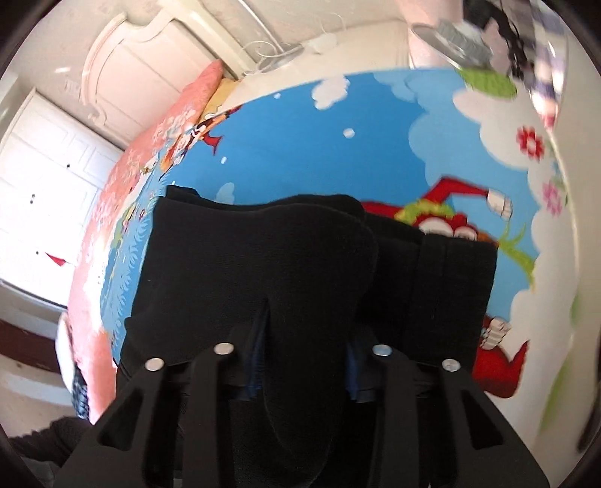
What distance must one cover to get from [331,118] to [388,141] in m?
0.09

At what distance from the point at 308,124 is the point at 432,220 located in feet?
0.64

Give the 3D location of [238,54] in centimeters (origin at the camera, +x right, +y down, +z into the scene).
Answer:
(-22.1, -66.9, 56.2)

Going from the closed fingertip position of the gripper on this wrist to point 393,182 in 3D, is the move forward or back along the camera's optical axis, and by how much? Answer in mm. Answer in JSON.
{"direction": "forward", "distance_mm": 54}

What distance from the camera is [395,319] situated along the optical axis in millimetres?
114

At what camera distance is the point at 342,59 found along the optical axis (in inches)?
13.96

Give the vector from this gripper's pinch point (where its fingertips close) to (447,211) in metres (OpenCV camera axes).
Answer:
(0.112, -0.066, 0.023)

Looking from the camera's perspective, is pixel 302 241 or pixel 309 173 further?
pixel 309 173

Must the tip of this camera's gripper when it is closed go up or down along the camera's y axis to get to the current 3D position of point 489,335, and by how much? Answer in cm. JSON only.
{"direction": "down", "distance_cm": 2.2}

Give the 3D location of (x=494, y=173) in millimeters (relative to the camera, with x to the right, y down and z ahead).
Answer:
(163, -64, 137)

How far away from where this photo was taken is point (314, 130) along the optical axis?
0.26 m

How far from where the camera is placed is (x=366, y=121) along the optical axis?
8.71 inches

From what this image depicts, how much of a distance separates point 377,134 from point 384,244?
0.471ft

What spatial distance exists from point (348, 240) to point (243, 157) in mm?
256

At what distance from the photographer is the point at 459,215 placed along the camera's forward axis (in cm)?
14.6

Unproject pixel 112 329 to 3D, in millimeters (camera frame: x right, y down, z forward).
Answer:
(-476, 200, 408)

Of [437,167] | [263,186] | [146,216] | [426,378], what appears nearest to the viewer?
[426,378]

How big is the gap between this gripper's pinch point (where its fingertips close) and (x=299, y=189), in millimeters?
143

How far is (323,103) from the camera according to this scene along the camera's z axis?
0.27 metres

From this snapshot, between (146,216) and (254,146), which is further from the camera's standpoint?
(146,216)

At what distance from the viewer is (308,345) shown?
0.10 meters

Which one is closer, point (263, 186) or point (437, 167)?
point (437, 167)

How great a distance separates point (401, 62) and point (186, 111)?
0.64m

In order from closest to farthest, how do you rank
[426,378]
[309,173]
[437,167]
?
[426,378] → [437,167] → [309,173]

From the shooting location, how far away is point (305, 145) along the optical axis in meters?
0.25

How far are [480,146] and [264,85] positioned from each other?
522mm

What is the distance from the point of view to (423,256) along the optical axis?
4.51 inches
